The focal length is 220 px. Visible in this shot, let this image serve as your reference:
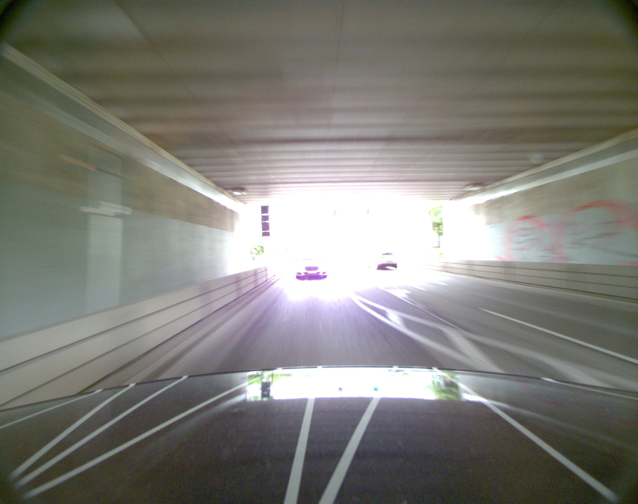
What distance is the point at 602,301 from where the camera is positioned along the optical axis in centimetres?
573

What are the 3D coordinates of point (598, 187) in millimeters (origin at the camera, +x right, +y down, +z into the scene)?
(9486, -2264, 7626)

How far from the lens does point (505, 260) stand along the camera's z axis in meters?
11.5

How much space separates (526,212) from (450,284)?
189 inches

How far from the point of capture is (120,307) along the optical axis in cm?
542

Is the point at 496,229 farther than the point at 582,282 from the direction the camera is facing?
Yes

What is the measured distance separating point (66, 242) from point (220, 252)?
6967 millimetres

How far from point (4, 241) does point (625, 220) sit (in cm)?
1486

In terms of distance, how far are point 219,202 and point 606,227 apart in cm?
1528

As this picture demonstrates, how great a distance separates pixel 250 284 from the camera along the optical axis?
8.33 m

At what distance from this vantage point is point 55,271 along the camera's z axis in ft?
13.5

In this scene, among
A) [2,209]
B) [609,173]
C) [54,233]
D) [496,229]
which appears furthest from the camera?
[496,229]

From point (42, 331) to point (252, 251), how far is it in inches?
1031

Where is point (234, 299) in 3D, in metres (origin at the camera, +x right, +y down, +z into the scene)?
(-2.58, 1.36, 6.75)

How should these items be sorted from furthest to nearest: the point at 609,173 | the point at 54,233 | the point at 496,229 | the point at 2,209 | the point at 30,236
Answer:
the point at 496,229 > the point at 609,173 > the point at 54,233 > the point at 30,236 > the point at 2,209

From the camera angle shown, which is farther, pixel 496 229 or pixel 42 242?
pixel 496 229

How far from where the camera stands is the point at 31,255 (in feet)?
12.3

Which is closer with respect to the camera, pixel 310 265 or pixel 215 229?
pixel 215 229

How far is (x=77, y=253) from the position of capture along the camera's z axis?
14.8 ft

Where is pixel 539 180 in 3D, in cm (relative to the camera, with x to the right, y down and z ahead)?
(942, -316, 961)

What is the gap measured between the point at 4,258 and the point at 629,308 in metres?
12.1

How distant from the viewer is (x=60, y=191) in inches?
167

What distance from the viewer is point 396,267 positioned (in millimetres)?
15606
